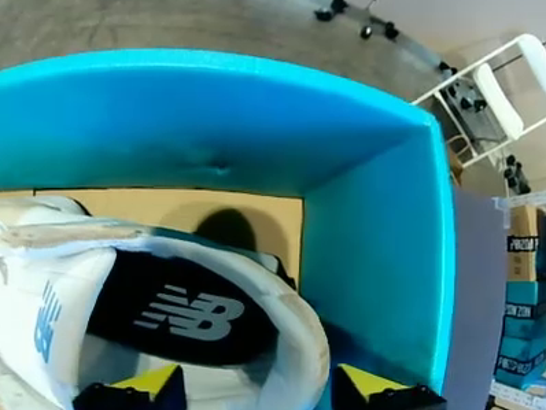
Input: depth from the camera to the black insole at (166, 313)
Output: In this image, the depth of the black insole at (166, 313) is roughly 14.0 centimeters.
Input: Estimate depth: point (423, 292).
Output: The depth at point (423, 292) is 9.1 centimeters.
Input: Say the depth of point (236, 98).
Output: The z-distance from the camera to point (236, 98) is 9.2 centimeters.
